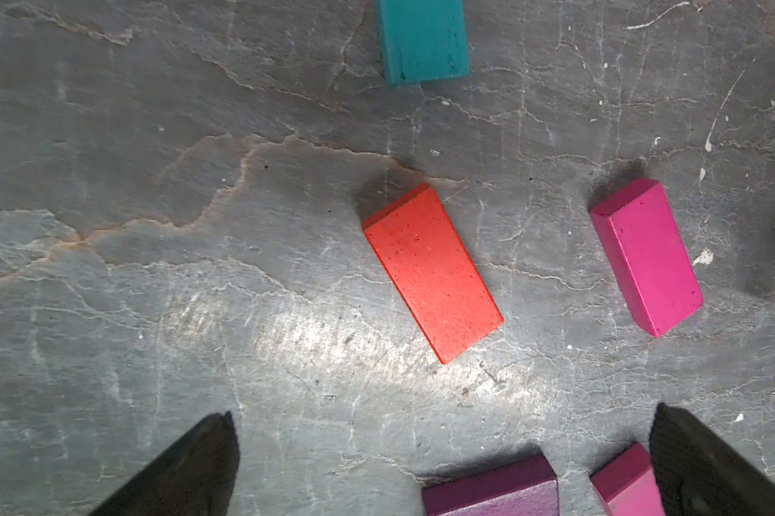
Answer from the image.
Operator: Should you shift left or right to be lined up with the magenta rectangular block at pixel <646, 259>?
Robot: right
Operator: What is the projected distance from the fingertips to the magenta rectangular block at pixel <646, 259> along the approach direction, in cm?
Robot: 9
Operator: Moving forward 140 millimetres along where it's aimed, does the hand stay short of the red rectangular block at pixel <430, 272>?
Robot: No.
